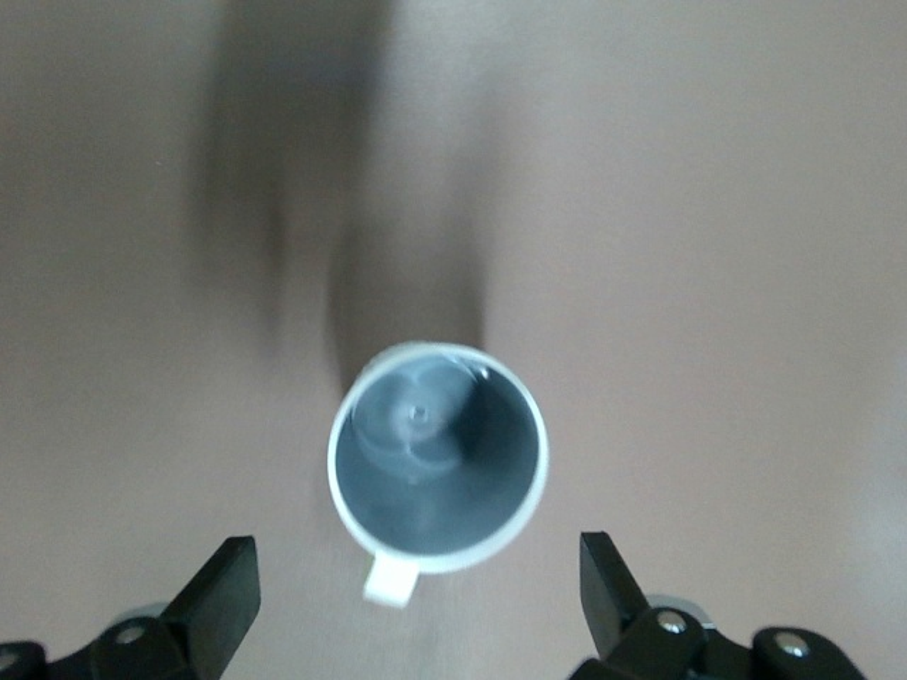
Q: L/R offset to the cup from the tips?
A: right by 0.3 cm
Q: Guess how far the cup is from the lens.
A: 29.8 cm
